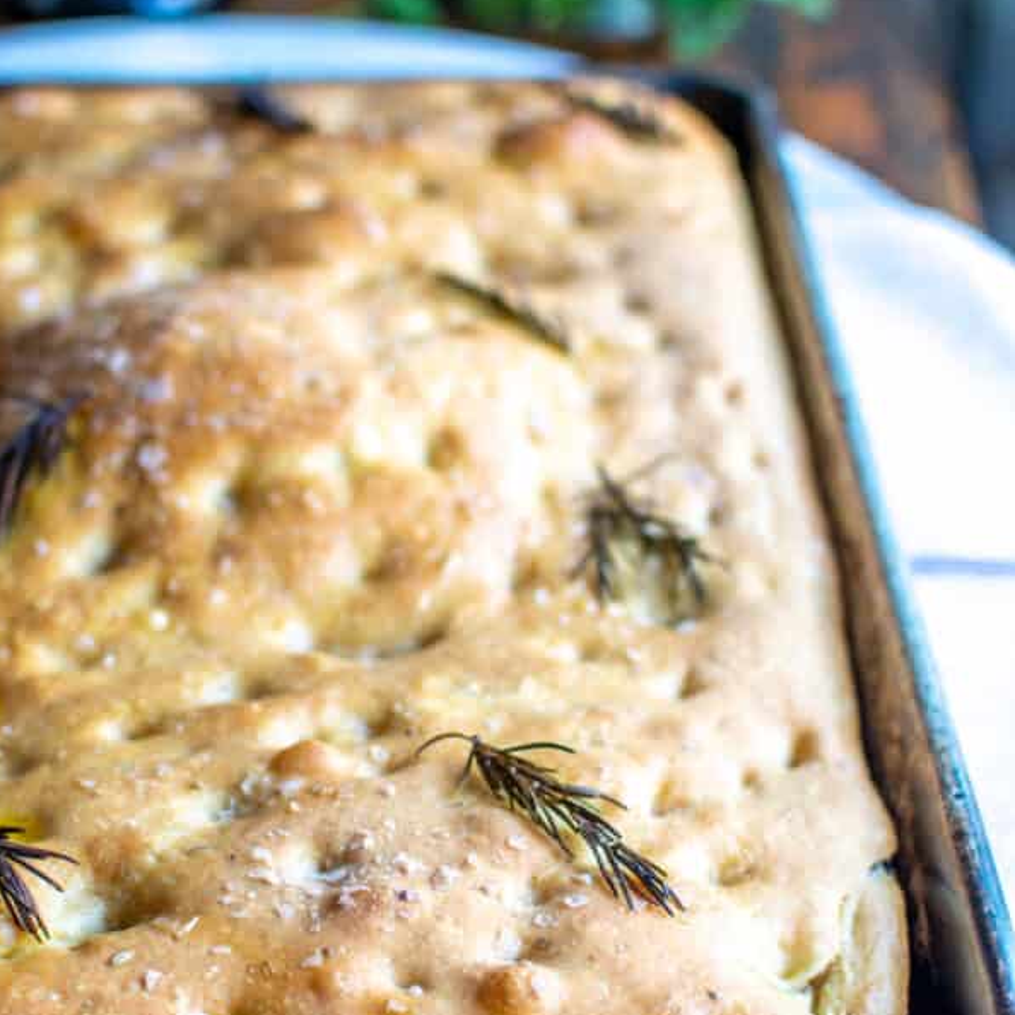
Tell me the distance from the viewpoint to the rosemary sprig at (566, 817). Report lengths in inches. Use a full sentence.
From the look of it, the rosemary sprig at (566, 817) is 24in from the camera.
